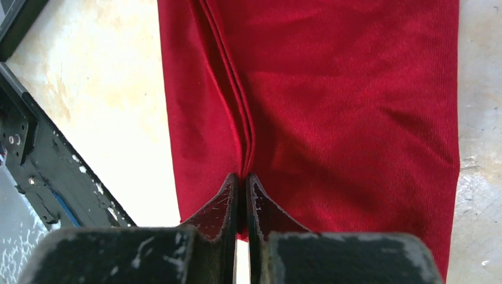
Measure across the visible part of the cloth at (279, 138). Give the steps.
True size ≈ 16.1 cm
Endpoints: (170, 138), (457, 138)
Size in pixels = 457 - 170 = 287 px
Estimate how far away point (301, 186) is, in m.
0.139
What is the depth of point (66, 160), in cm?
27.7
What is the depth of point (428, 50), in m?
0.109
